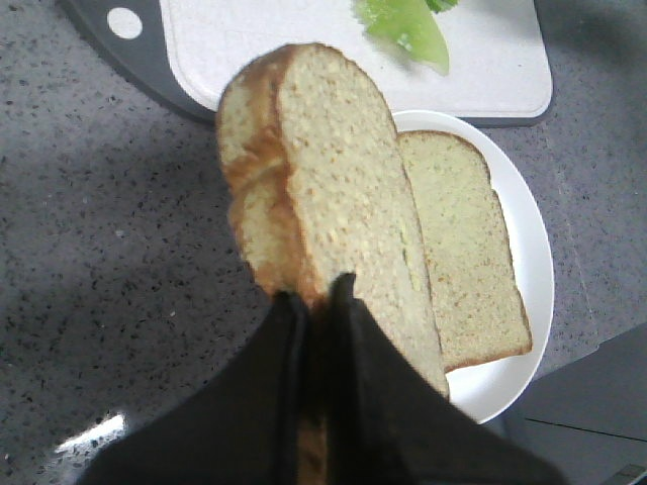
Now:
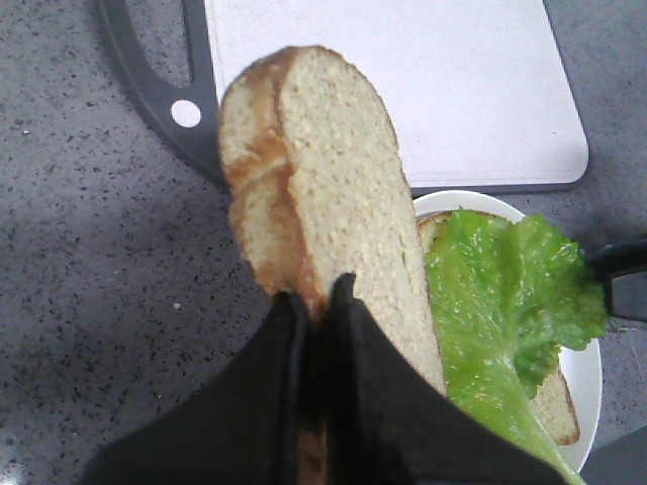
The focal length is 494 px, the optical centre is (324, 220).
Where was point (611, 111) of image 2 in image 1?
[576, 47]
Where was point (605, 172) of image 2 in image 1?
[567, 108]
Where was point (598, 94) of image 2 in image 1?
[566, 28]
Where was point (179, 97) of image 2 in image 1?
[116, 3]
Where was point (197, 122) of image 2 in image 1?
[138, 33]
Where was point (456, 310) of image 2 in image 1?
hidden
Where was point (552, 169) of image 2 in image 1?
[515, 103]
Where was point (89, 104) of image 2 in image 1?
[13, 8]
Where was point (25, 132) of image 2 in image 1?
out of view
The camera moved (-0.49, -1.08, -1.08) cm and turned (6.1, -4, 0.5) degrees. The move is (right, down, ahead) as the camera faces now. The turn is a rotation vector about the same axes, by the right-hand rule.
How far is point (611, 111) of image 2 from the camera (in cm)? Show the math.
Same point in image 1: (576, 47)
Lens distortion: small
Corrected for the turn = (576, 47) rotated by (-6.1, 4, -0.5) degrees = (611, 96)
Disparity in y = 96 - 111 = -15 px
Pixels from centre = 96 - 220 = -124 px
Depth = (focal length * move down - pixels from centre * move ahead) / disparity = (494 * (-1.08) - (-124) * (-1.08)) / (-15) = (-533.52 - 133.92) / (-15) = -667.44 / (-15) = 44.5 cm
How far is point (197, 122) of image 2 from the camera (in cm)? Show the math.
Same point in image 1: (138, 33)
Lens distortion: small
Corrected for the turn = (138, 33) rotated by (-6.1, 4, -0.5) degrees = (181, 96)
Disparity in y = 96 - 122 = -26 px
Pixels from centre = 96 - 220 = -124 px
Depth = (focal length * move down - pixels from centre * move ahead) / disparity = (494 * (-1.08) - (-124) * (-1.08)) / (-26) = (-533.52 - 133.92) / (-26) = -667.44 / (-26) = 25.7 cm
